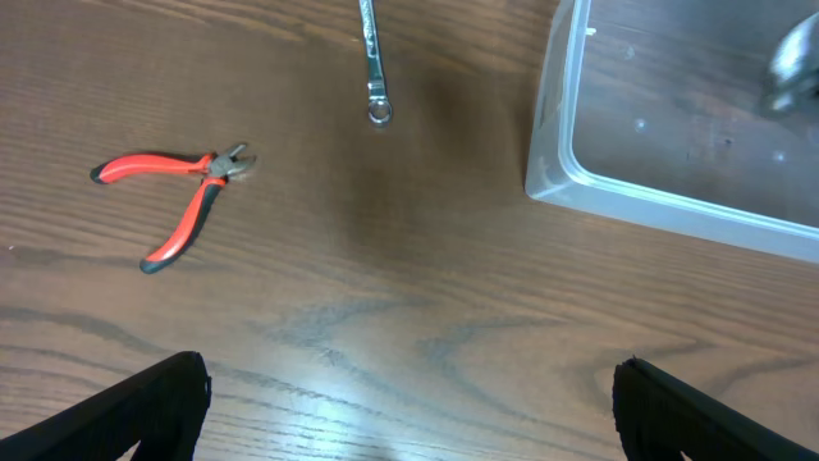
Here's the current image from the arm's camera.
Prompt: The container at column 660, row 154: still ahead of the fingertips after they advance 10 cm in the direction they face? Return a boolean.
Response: True

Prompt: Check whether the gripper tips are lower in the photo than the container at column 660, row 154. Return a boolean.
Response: True.

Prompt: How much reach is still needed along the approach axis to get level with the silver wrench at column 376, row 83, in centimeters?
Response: 26.0 cm.

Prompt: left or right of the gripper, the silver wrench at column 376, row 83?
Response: Left.

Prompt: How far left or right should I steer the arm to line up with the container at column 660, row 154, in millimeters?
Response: 198 mm to the right.

